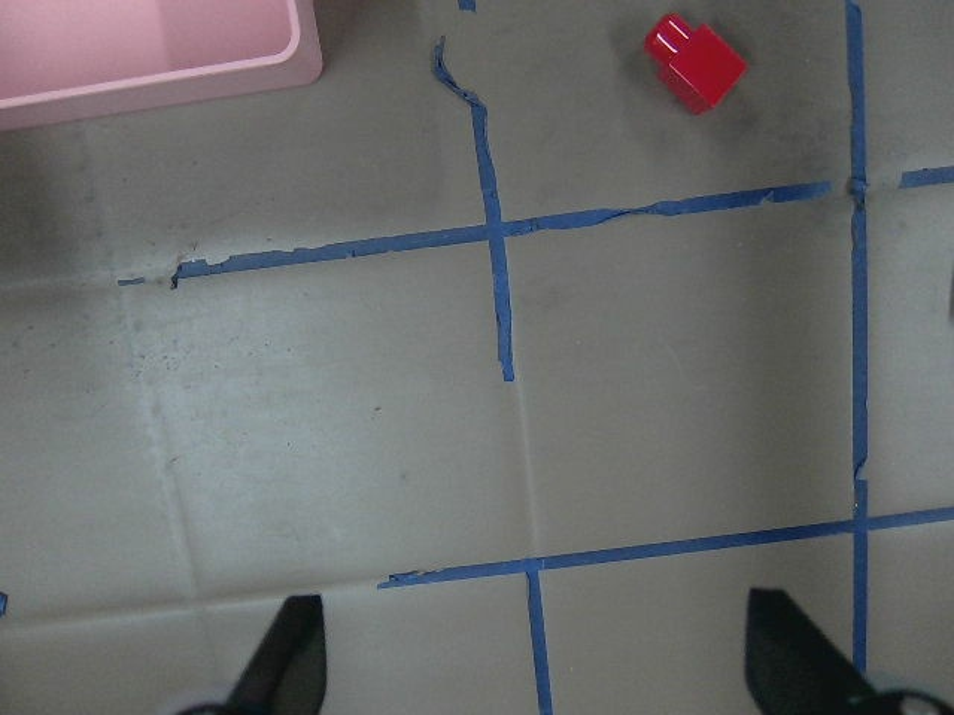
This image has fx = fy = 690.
how far sideways is the red block from the tool tip
A. 11.7 cm to the right
B. 11.7 cm to the left
A
How much reach is still needed along the approach axis to get level with the red block?
A. 27.0 cm
B. 49.3 cm
C. 90.2 cm
D. 165.0 cm
A
